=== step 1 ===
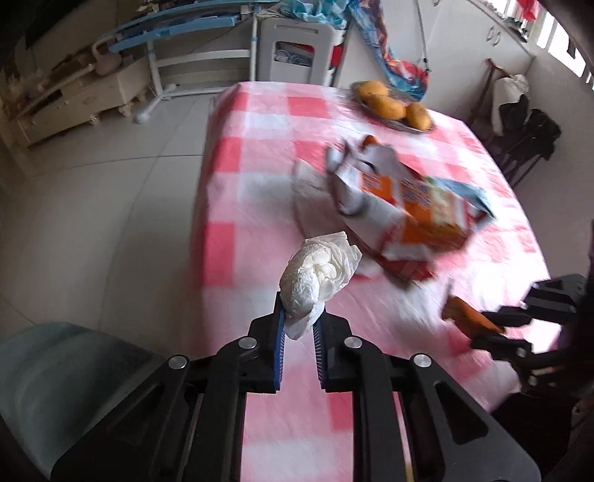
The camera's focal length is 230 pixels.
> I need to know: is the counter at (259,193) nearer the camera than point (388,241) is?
No.
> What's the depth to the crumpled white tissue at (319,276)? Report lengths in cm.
9.4 cm.
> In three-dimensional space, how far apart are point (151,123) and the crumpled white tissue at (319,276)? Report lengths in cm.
121.7 cm.
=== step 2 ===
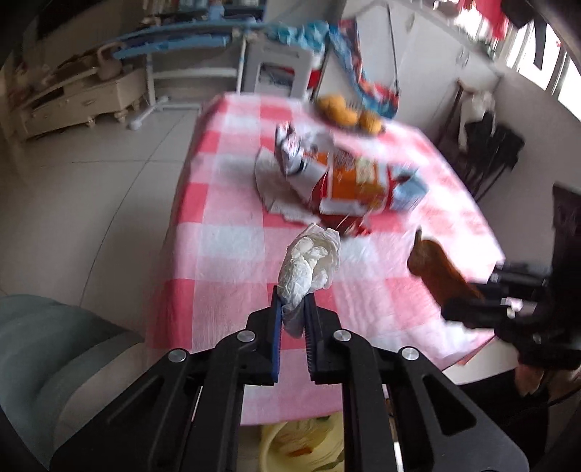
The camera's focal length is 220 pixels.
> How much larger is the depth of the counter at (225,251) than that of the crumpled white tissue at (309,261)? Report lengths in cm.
5.9 cm.
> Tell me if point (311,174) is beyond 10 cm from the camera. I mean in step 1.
Yes.
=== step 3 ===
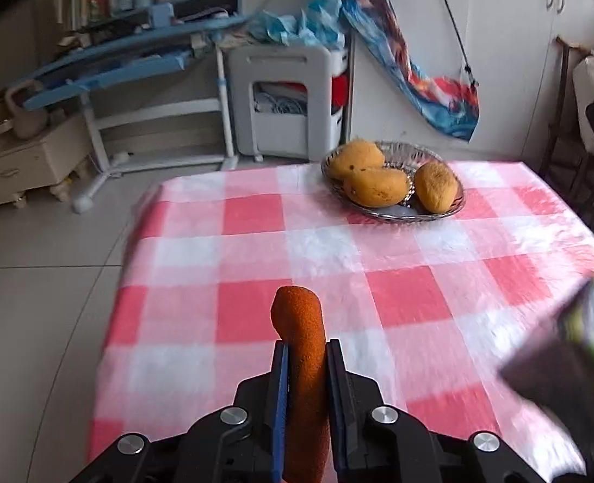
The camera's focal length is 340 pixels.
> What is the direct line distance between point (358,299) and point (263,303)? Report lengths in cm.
6.6 cm.
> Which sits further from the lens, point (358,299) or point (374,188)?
Point (374,188).
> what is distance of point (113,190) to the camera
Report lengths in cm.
117.0 cm.
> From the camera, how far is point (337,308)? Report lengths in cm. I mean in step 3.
22.3 cm.
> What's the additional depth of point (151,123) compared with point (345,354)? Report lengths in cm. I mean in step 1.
79.3 cm.
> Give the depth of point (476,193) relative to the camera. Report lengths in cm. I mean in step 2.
99.0 cm.
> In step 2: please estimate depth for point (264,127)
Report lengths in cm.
30.2 cm.
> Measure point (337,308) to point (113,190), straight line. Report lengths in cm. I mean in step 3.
123.3 cm.
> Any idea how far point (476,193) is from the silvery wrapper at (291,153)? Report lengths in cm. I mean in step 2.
140.7 cm.
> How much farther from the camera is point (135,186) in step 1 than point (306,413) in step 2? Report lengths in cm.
56.1 cm.
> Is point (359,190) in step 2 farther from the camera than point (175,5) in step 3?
No.
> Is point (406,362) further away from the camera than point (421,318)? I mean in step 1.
No.
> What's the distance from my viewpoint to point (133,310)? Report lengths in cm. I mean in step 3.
21.7 cm.
